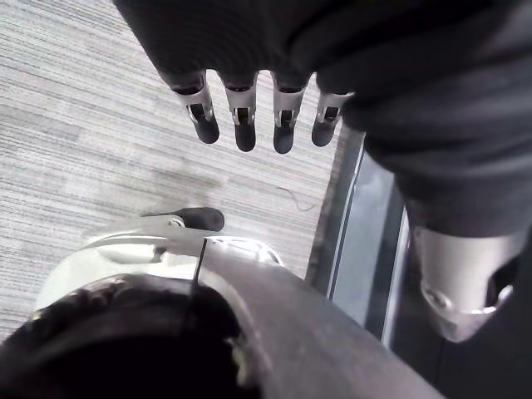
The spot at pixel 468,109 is 553 millimeters above the floor.
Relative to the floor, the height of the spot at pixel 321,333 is 513 millimeters.
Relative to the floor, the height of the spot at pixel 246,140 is 418 millimeters.
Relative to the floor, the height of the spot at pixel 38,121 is 0 millimeters.
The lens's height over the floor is 590 millimeters.
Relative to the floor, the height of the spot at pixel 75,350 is 486 millimeters.
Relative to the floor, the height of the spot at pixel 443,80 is 553 millimeters.
